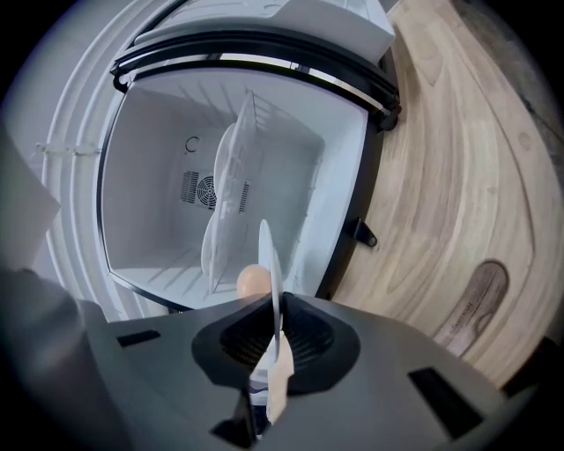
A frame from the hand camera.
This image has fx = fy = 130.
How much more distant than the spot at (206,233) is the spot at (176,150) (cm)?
9.3cm

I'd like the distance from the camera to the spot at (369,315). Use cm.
6.2cm

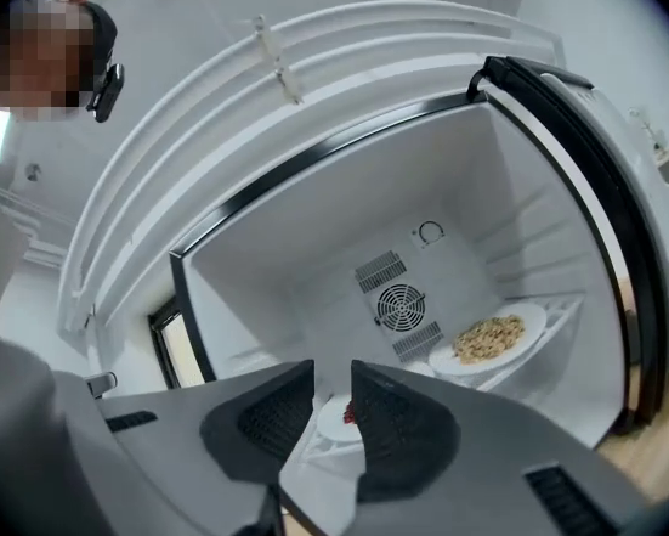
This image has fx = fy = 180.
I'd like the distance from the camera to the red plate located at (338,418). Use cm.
19.2cm

